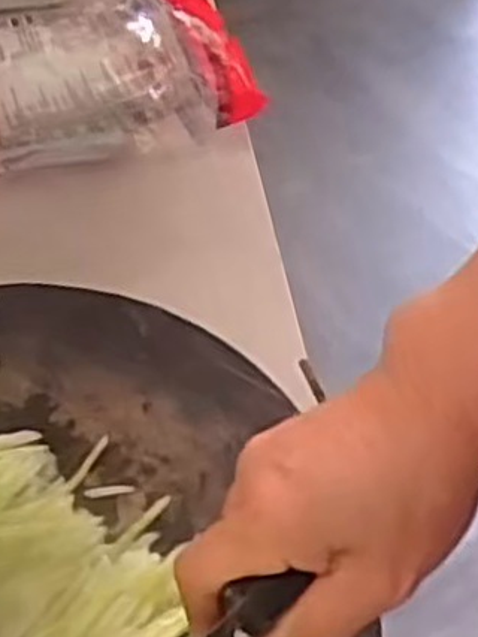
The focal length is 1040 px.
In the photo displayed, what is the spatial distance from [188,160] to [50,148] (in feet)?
0.302

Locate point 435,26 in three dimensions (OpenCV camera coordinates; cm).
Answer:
(33.4, -49.6, 174.4)

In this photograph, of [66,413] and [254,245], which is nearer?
[66,413]

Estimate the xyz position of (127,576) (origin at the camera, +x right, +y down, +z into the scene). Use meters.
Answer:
(-0.049, 0.111, 0.463)

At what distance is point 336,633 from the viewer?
1.257ft

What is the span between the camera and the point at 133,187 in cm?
64.8

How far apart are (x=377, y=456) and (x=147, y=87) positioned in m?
0.334

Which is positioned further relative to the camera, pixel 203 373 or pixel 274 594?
pixel 203 373

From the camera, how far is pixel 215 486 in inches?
19.84

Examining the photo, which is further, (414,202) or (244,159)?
(414,202)

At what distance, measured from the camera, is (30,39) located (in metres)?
0.648

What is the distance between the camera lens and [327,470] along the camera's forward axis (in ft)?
1.229

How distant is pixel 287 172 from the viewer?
1.525 m

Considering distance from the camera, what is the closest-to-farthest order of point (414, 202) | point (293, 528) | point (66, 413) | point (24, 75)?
point (293, 528), point (66, 413), point (24, 75), point (414, 202)

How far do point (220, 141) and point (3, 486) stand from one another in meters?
0.291

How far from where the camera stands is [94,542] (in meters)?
0.475

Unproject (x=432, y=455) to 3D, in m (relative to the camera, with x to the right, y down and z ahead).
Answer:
(0.067, 0.047, 0.377)

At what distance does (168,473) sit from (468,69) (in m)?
1.352

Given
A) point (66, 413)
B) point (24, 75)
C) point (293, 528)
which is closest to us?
point (293, 528)

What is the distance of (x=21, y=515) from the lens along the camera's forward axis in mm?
473

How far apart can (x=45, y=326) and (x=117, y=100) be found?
16.3cm

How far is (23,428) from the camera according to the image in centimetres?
50.7

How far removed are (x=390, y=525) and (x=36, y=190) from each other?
0.345 meters
